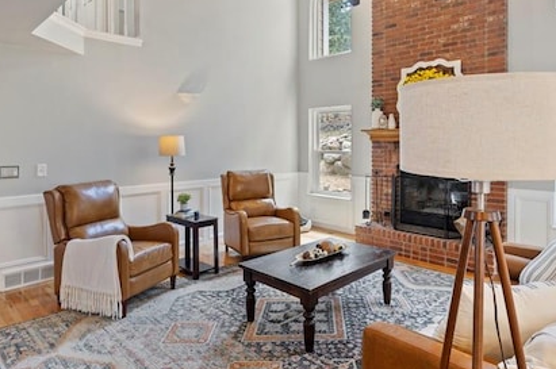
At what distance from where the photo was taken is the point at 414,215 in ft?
16.2

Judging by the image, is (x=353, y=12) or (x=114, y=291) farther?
(x=353, y=12)

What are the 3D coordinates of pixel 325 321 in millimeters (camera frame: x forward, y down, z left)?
(3061, 1004, -354)

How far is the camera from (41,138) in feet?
13.1

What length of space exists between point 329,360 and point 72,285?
211 cm

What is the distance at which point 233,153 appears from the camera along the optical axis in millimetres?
5654

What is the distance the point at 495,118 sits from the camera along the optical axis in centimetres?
97

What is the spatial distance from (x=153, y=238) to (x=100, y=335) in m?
1.02

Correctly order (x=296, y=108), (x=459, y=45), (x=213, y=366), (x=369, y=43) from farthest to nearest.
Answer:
(x=296, y=108)
(x=369, y=43)
(x=459, y=45)
(x=213, y=366)

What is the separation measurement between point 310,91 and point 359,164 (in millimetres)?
1481

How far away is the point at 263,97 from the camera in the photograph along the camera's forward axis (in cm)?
595

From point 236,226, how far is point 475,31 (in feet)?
11.2

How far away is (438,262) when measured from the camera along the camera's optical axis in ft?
14.5

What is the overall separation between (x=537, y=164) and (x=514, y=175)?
0.19 ft

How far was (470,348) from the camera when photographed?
1474mm

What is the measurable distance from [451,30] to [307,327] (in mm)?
3787

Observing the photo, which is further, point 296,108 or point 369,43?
point 296,108

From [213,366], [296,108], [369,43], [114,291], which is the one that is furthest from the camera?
[296,108]

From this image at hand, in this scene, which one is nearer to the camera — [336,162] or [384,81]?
[384,81]

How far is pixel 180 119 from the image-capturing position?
504cm

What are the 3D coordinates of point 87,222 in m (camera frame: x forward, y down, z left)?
(3.66, 0.33, 1.70)

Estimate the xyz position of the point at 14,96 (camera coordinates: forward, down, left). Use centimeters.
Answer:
(380, -84, 249)

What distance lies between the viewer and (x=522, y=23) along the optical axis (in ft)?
13.1
